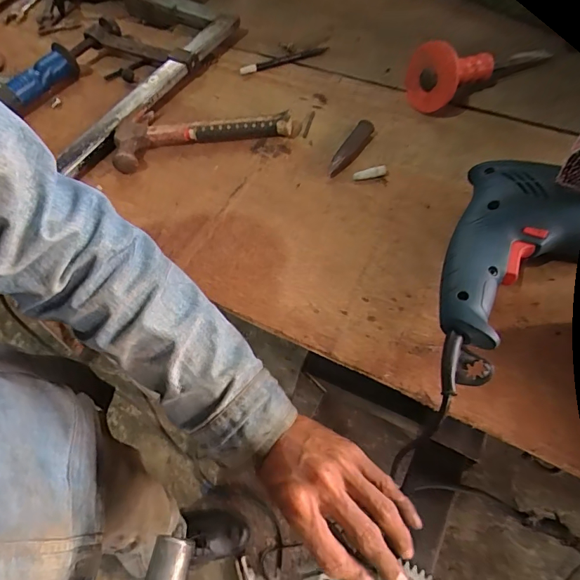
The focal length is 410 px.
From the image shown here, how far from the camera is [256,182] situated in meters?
0.470

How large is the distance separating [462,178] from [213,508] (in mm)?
1068

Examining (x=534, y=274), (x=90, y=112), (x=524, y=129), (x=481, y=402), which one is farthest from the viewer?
(x=90, y=112)

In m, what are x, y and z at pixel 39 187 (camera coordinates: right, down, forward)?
(-0.170, -0.069, 0.280)

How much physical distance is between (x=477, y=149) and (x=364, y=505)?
40.0 centimetres

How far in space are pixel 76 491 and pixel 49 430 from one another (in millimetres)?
57

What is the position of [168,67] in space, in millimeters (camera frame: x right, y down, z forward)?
(-163, -298, 552)

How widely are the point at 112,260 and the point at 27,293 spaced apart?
63mm

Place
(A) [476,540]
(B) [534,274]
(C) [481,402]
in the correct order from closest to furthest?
1. (C) [481,402]
2. (B) [534,274]
3. (A) [476,540]

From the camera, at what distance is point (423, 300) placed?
379mm

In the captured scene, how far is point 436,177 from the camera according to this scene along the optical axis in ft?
1.508

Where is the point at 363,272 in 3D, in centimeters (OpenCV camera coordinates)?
(7.1, -1.7, 40.0)

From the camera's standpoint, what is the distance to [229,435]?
332 mm

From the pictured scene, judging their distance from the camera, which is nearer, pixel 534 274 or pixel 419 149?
pixel 534 274

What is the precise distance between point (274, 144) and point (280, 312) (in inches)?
9.17

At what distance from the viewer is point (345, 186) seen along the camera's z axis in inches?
18.22

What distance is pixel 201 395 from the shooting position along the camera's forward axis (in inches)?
13.12

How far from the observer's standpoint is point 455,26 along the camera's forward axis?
2.057 ft

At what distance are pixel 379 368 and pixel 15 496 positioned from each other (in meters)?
0.288

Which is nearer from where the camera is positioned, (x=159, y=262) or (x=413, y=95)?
(x=159, y=262)

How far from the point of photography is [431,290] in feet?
1.255

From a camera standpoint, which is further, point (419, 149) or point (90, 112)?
point (90, 112)

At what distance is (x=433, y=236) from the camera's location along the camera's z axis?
0.415 meters
